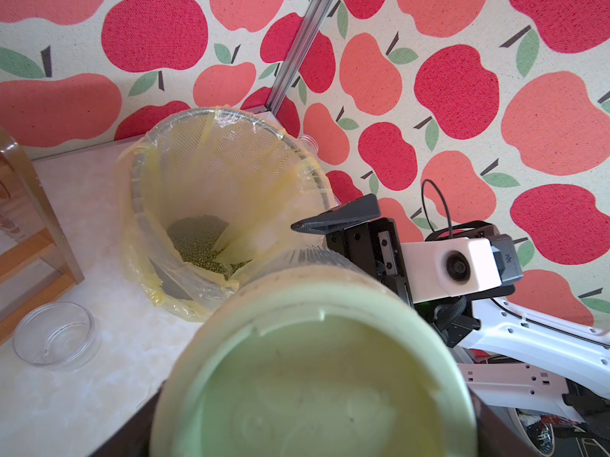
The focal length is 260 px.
the point at (x=223, y=128) range from camera (metres):
0.35
the point at (x=411, y=298) range from camera (metres):
0.22
the point at (x=464, y=163) range from camera (metres):
0.58
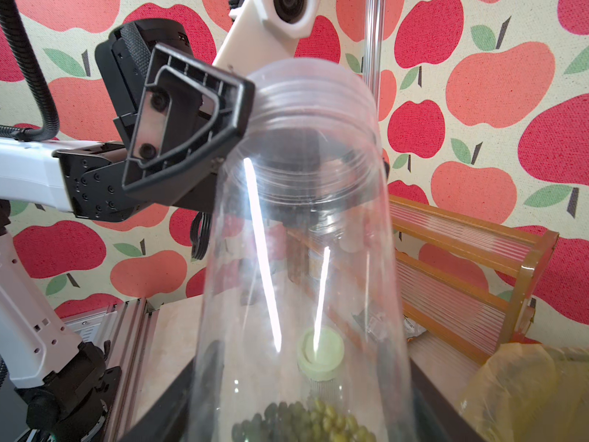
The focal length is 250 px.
the point at (x=465, y=177) range from camera (metres):
0.55
the point at (x=401, y=183) range from camera (metres):
0.72
the point at (x=143, y=225) range from camera (metres):
0.66
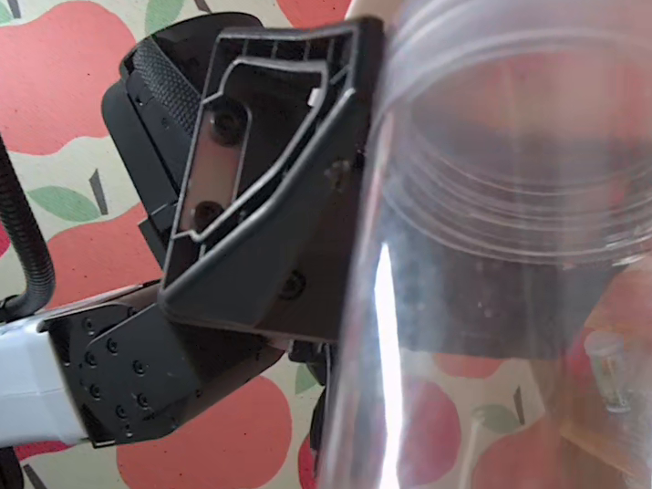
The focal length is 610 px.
the point at (x=172, y=123) range from camera (metres):
0.24
the point at (x=390, y=453) range from camera (metres):
0.08
the point at (x=246, y=482) range from camera (metres):
0.81
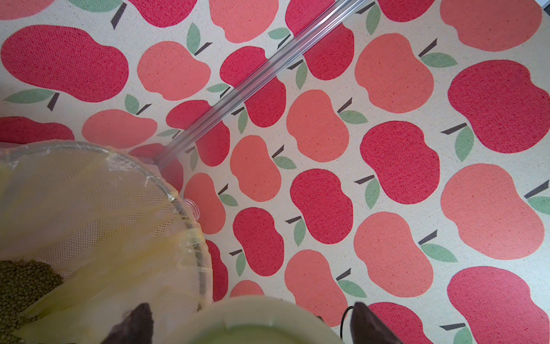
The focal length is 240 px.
the point at (x=280, y=7) range from camera (metres):
0.56
the point at (x=422, y=289) range from camera (metres):
0.57
the point at (x=150, y=271) range from camera (metres):
0.29
